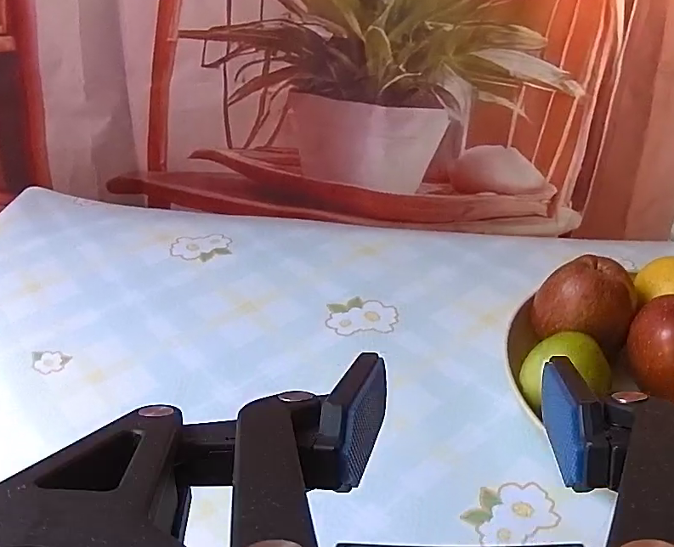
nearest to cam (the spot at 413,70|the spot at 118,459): spot at 118,459
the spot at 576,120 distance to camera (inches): 21.0
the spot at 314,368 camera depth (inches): 14.1
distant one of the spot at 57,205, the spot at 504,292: spot at 57,205
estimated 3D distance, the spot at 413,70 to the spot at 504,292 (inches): 8.4
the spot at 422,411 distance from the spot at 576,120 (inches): 13.3
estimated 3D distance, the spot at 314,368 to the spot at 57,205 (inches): 11.5
